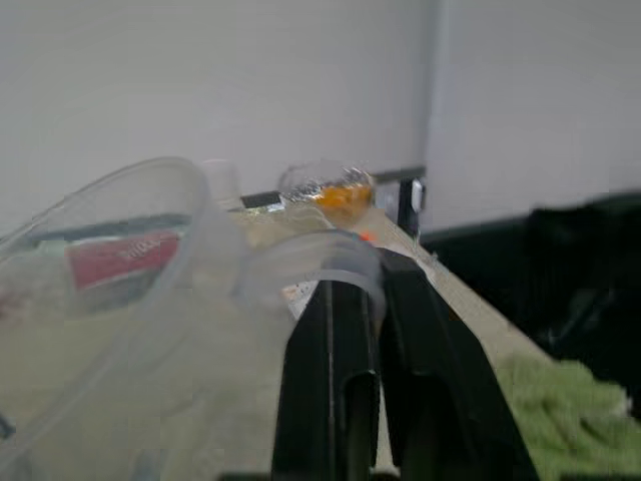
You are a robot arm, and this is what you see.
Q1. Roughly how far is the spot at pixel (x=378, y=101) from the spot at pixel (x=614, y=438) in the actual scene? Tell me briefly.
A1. ~0.686 m

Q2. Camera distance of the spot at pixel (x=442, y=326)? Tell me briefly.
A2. Somewhere near 0.068 m.

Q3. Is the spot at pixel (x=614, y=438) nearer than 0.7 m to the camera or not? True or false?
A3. True

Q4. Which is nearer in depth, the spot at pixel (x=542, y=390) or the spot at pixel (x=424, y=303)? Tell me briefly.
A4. the spot at pixel (x=424, y=303)

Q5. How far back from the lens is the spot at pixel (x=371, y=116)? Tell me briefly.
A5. Its depth is about 0.820 m.

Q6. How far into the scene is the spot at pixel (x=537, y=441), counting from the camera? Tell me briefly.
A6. Maybe 0.281 m.

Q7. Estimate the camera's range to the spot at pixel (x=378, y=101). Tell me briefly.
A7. The spot at pixel (x=378, y=101) sits about 0.812 m away.

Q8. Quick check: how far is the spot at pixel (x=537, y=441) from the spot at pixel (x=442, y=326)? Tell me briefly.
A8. Around 0.286 m, point to point.

